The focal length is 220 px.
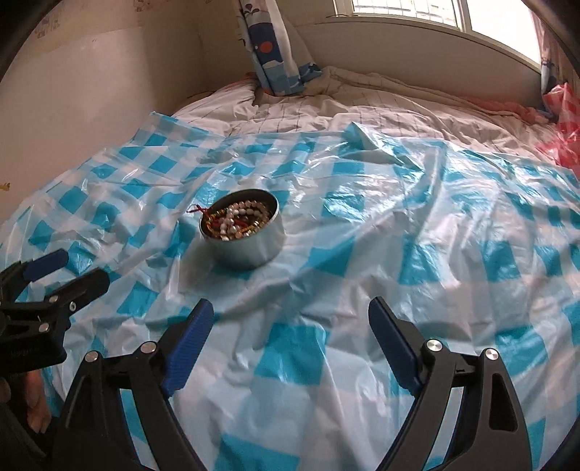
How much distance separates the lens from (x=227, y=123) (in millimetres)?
651

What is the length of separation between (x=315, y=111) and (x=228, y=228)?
0.646 metres

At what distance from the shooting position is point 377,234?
226mm

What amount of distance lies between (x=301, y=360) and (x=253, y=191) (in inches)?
8.33

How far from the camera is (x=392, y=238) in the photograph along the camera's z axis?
0.718 ft

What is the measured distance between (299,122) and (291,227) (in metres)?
0.453

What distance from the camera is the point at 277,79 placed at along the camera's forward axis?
2.436ft

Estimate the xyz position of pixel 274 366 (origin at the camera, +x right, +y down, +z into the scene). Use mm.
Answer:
(-13, 100, 160)

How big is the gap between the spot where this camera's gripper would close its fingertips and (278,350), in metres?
0.072

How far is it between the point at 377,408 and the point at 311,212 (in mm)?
244

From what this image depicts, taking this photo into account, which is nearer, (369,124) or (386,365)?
(386,365)

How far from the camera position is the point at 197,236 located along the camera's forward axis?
28.7 cm

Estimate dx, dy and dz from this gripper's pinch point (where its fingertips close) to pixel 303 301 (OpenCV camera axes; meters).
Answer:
(0.010, 0.017, 0.069)

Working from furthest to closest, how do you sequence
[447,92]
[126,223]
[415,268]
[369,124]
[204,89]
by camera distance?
[204,89] → [447,92] → [369,124] → [126,223] → [415,268]

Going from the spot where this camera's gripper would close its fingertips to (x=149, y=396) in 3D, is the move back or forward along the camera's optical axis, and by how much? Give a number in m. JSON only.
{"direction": "back", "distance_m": 0.085}

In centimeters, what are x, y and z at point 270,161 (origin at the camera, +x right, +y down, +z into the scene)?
(-4.4, -17.1, 44.7)

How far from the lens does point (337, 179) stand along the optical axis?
13.77 inches

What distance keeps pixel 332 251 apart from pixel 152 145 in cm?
59.5

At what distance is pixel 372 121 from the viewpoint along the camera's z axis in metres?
0.500

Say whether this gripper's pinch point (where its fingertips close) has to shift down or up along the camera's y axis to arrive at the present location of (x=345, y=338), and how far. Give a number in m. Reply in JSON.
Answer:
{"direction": "down", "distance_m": 0.044}

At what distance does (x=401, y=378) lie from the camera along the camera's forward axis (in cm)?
6.5

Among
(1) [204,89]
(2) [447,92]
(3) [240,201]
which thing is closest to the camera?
(3) [240,201]

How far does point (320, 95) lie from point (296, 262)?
2.957ft

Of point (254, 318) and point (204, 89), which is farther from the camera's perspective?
point (204, 89)

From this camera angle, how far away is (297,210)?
307 mm

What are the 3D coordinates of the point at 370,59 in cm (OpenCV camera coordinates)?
(35.8, -82.6, 70.0)

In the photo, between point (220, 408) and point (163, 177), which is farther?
point (163, 177)
